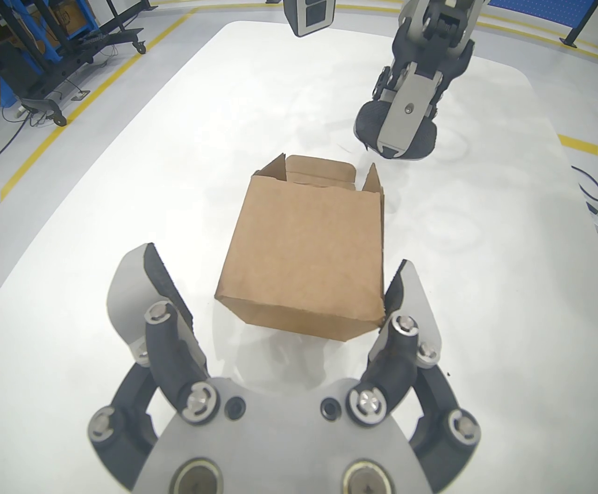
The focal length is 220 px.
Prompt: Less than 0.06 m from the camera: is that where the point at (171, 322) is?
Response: no

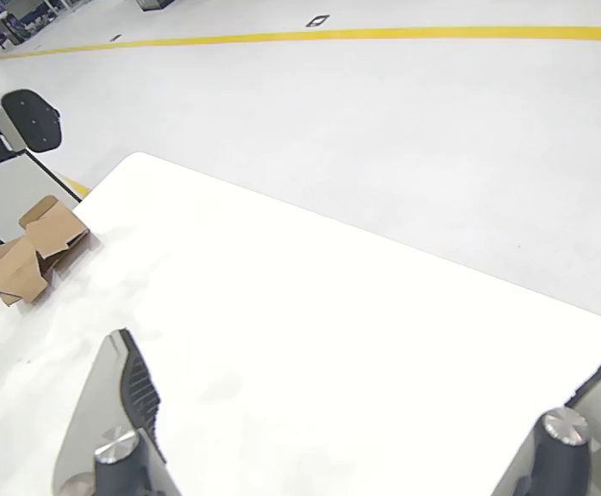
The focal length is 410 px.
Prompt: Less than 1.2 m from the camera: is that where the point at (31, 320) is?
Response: yes

